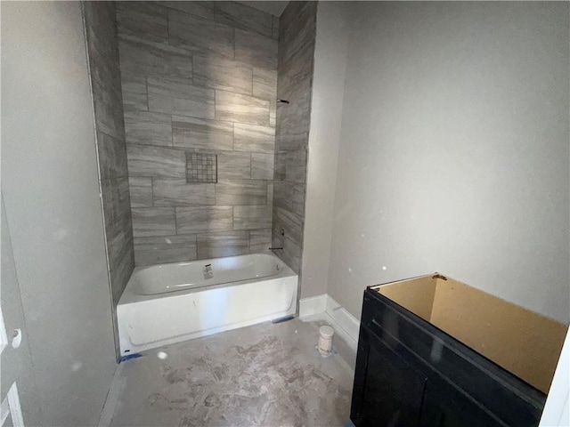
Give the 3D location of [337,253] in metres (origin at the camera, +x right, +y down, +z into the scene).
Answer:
(0.48, 0.37, 2.06)

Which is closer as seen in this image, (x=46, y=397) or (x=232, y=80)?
(x=46, y=397)

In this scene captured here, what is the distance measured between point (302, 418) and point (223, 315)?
939 millimetres

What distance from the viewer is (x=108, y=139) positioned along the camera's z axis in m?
1.50

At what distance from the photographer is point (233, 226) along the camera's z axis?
8.41 feet

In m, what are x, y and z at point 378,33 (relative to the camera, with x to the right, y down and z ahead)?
(0.66, -1.27, 1.56)

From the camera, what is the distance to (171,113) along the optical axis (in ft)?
6.98

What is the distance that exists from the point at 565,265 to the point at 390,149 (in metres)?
0.97

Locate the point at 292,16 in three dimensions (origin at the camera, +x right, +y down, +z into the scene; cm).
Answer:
(7, -185, 209)

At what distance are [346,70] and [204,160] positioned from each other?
1.57m

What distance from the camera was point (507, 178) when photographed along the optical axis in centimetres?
96

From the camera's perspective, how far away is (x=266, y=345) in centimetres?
181

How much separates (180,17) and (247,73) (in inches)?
27.9

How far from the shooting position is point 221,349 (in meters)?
1.75

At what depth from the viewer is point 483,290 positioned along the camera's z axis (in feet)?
3.50

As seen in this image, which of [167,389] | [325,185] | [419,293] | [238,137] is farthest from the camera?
[238,137]

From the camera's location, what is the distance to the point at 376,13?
1.58 m

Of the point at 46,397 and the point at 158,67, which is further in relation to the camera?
the point at 158,67

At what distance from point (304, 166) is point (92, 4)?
5.42ft

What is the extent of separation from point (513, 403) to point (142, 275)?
250cm

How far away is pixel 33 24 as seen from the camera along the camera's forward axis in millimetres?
765

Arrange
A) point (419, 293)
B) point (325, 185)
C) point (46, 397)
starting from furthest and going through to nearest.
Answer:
1. point (325, 185)
2. point (419, 293)
3. point (46, 397)
